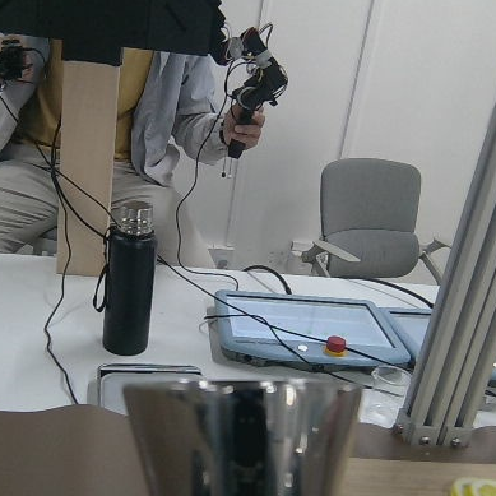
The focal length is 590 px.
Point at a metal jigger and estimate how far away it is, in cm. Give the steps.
Position in the image: (244, 459)
Edge pixels: (147, 478), (341, 478)
Size in the image = 341 - 147 = 194 px
Real size ~ 4.6 cm
Distance = focal length * real size / size in the image = 590 * 4.6 / 194 = 14.0 cm
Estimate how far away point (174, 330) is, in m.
0.988
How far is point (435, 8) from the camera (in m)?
2.293
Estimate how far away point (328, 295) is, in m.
1.200
